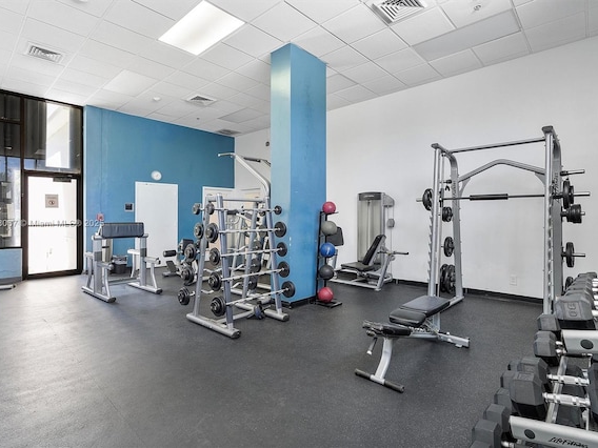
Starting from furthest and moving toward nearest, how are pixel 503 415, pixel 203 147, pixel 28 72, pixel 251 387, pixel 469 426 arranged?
1. pixel 203 147
2. pixel 28 72
3. pixel 251 387
4. pixel 469 426
5. pixel 503 415

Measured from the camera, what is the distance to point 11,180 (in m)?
5.68

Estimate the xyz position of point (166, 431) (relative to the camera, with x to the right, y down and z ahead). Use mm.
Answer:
(-675, 1065, 1719)

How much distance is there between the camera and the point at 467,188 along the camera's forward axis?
4.76m

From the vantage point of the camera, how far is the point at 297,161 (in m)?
4.09

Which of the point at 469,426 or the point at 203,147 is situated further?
the point at 203,147

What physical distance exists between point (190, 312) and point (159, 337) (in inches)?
29.9

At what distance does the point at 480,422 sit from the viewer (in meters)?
1.30

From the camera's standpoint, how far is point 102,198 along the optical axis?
21.2 feet

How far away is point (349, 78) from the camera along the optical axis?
5.00m

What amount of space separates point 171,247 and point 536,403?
7.38 metres

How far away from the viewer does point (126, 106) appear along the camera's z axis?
6.40 meters

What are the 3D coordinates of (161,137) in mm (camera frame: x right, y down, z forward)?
(-3018, -1915, 7388)

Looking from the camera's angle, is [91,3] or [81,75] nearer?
[91,3]

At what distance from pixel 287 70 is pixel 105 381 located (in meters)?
3.64

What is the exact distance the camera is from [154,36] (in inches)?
153

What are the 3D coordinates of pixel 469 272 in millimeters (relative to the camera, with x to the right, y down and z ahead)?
(2440, 700, 4703)

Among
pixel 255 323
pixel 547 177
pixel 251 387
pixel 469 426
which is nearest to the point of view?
pixel 469 426

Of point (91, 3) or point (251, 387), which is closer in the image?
point (251, 387)

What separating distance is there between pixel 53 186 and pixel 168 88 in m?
2.85

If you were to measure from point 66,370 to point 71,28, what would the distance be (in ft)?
11.7

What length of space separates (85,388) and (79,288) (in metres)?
3.62

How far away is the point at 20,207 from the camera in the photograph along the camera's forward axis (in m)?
5.74
